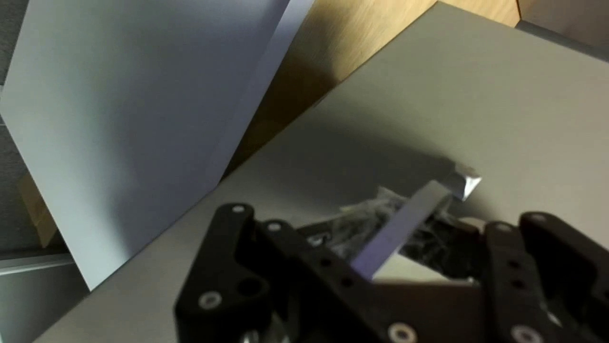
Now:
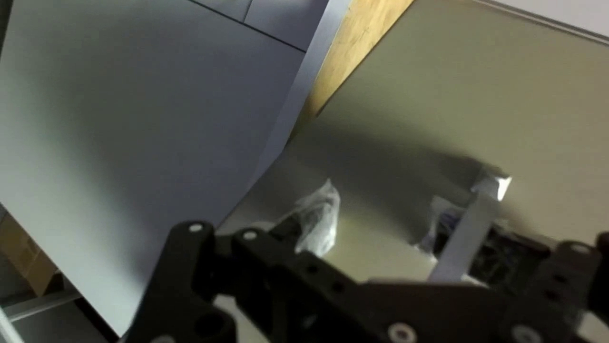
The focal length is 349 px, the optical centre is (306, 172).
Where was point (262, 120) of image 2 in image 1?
[268, 23]
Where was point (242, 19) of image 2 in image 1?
out of view
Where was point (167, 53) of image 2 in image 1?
out of view
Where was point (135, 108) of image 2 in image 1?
[137, 20]
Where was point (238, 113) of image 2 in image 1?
[242, 17]
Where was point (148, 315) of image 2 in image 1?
on the gripper
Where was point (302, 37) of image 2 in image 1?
out of view
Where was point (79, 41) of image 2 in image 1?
out of view
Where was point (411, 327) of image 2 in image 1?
on the gripper
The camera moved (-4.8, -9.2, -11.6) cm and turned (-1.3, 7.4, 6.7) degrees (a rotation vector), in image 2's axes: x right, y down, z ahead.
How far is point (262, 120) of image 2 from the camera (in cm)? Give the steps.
Same point in image 1: (268, 23)
Lens distortion: small
With the camera's turn undone = (268, 23) rotated by (1.3, -7.4, -6.7) degrees = (203, 18)
Shift in y = 18 - 120 = -102 px
Pixels from centre = 18 - 172 = -154 px
Depth = (focal length * move down - pixels from centre * move ahead) / shift = (349 * (-9.2) - (-154) * (-11.6)) / (-102) = (-3210.8 - 1786.4) / (-102) = -4997.2 / (-102) = 49.0 cm
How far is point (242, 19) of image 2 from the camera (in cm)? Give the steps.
Same point in image 1: out of view, so can't triangulate
Depth: about 48.7 cm
